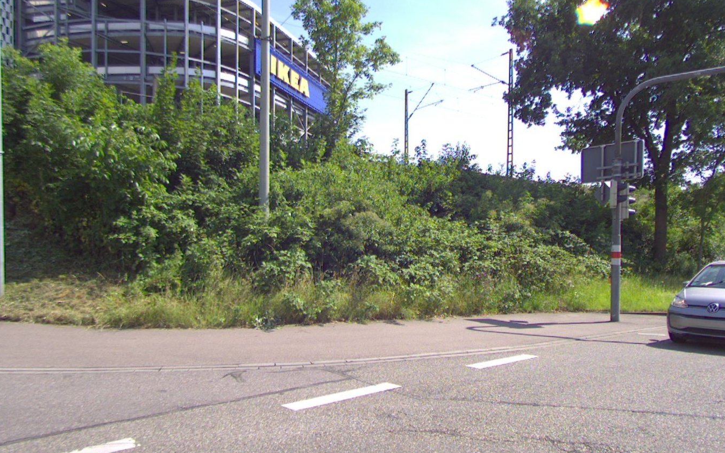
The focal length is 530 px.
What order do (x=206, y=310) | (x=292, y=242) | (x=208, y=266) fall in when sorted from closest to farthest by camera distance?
(x=206, y=310), (x=208, y=266), (x=292, y=242)

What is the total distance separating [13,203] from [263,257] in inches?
273

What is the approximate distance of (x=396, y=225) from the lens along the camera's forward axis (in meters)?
13.4

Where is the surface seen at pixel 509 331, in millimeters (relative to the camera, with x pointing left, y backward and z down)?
(-2841, -10289, 1951)

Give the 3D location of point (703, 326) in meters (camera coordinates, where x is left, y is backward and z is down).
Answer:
(-5.63, -8.86, 1.59)

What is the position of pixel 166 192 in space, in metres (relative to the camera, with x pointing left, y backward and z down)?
(5.77, -15.66, -0.95)

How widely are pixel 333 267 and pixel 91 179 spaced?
6.53m

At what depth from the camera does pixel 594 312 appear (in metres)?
14.1

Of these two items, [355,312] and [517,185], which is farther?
[517,185]

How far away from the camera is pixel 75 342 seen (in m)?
8.35

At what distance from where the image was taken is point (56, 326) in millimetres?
9508

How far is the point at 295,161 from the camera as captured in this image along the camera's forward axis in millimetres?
18563

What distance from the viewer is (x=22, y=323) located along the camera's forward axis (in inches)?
381

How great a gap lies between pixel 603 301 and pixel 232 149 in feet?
38.4

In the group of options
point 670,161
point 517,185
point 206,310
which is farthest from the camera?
point 670,161

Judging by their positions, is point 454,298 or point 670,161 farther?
point 670,161

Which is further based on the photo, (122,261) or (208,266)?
(122,261)

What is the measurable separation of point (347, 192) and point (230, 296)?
4.09 metres

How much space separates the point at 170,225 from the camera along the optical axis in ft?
38.8

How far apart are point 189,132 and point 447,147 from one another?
13260mm

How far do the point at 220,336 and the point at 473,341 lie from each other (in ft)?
14.3

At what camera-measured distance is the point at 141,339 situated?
8.73 metres

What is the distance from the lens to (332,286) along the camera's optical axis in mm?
11495
